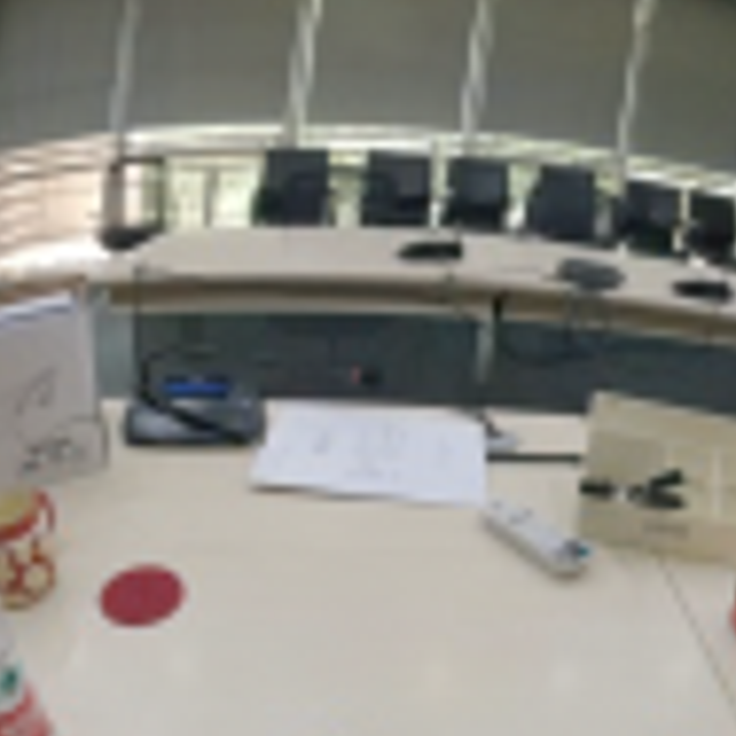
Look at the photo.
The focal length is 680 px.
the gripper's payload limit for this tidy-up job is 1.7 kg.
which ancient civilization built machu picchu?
the inca
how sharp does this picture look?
pretty blurry and low-res
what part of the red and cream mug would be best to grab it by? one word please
handle
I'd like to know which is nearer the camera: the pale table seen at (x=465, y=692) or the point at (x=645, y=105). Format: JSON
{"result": "pale table seen at (x=465, y=692)"}
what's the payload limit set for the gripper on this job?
the payload limit is 1.7 kg.
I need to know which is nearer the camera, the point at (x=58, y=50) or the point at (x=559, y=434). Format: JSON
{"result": "point at (x=559, y=434)"}
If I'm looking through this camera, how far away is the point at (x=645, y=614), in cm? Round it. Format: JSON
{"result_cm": 60}
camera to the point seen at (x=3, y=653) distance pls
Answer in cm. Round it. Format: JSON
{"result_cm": 38}
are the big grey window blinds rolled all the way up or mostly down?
the blinds are mostly down.
